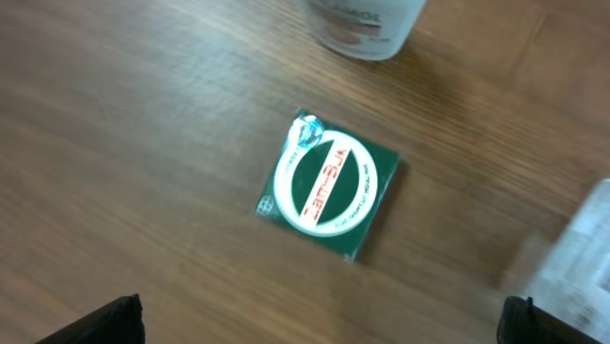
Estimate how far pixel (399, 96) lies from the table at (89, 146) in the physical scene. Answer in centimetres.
Approx. 19.7 cm
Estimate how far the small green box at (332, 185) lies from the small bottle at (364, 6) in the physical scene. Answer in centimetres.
Approx. 9.3 cm
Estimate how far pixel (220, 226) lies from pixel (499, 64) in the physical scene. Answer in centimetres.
Approx. 19.5 cm
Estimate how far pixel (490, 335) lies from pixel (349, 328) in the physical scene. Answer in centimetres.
Approx. 8.5 cm
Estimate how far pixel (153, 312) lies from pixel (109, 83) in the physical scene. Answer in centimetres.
Approx. 14.9 cm
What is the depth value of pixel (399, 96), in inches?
Approx. 8.9 in
